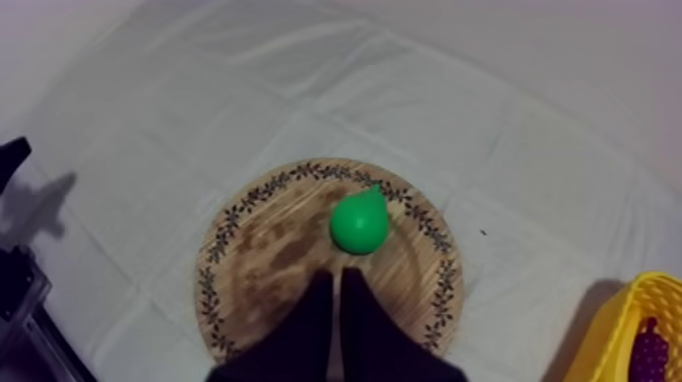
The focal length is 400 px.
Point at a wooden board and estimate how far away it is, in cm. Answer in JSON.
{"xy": [266, 247], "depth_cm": 45.4}
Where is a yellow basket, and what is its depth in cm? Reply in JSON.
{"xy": [650, 298], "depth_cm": 37.1}
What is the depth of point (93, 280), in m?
0.432
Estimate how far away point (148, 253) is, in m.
0.451
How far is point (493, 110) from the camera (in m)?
0.547
